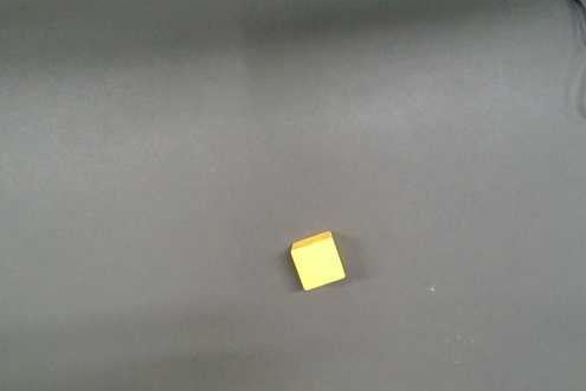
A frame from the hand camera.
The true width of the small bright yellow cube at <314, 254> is 5.0 centimeters.
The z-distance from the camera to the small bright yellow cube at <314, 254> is 52.6 centimeters.
